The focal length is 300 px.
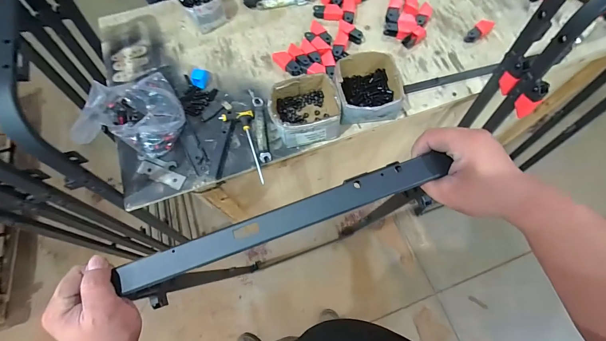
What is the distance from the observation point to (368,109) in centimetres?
67.4

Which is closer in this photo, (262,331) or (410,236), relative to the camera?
(262,331)

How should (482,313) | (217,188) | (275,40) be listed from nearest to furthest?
(217,188) < (275,40) < (482,313)

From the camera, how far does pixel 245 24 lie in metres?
0.89

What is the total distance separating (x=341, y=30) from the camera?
2.818ft

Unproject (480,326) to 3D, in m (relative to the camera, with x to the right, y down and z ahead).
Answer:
(0.756, 0.664, 1.262)

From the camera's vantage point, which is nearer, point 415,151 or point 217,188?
point 415,151

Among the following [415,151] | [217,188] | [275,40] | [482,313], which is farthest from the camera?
[482,313]

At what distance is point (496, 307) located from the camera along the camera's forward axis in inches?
49.26

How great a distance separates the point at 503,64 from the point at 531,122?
0.81m

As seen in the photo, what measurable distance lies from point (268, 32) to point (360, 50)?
27.5 cm

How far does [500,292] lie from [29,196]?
5.188ft

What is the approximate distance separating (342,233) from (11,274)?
1.54 m

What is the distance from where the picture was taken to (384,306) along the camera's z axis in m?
1.27

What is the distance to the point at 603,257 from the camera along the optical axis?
0.894 ft

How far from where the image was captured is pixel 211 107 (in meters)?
0.77

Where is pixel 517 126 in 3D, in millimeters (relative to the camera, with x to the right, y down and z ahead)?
(986, -203, 1361)

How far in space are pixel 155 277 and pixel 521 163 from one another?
1.62 meters

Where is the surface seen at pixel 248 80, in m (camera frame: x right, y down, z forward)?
(-0.148, -0.246, 0.812)

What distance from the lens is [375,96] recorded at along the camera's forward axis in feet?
2.46

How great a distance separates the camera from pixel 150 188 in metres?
0.69

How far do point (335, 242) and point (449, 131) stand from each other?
107.8 cm

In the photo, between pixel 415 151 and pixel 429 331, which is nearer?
pixel 415 151
